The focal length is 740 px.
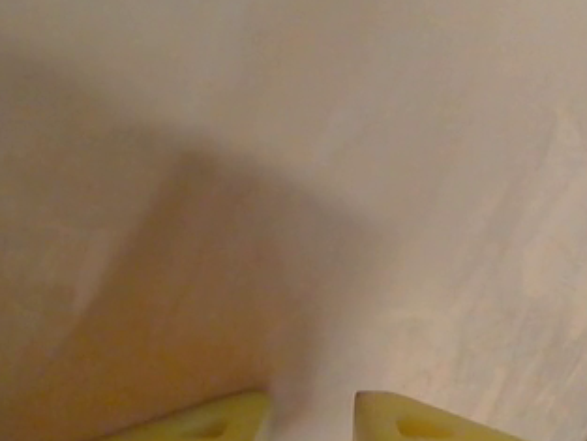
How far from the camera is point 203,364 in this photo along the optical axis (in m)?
0.084

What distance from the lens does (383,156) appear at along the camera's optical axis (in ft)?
0.281

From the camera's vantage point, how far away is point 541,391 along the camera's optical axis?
0.533ft

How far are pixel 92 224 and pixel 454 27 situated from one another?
0.045 meters

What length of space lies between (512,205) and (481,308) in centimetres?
1.9

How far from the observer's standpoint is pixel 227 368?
0.287 feet

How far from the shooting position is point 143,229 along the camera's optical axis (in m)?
0.069

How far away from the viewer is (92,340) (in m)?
0.072

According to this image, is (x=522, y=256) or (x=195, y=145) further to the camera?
(x=522, y=256)

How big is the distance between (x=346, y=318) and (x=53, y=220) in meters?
0.046

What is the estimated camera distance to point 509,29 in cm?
8.9

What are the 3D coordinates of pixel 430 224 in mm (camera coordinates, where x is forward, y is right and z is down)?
(99, 18, 0)

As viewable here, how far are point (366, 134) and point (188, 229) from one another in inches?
0.90

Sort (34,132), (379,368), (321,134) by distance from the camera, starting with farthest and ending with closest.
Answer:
(379,368), (321,134), (34,132)

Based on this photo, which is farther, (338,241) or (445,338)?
(445,338)

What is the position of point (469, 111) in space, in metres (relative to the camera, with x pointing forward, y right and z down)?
(0.092, 0.022, -0.014)

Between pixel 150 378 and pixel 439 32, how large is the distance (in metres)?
0.049

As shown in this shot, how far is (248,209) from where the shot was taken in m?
0.076

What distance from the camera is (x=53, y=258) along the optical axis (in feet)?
0.210

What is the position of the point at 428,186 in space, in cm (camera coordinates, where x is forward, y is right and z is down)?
(9.4, 1.7, -0.4)

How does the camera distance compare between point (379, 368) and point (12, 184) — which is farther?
point (379, 368)

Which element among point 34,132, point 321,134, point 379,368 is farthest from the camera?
point 379,368
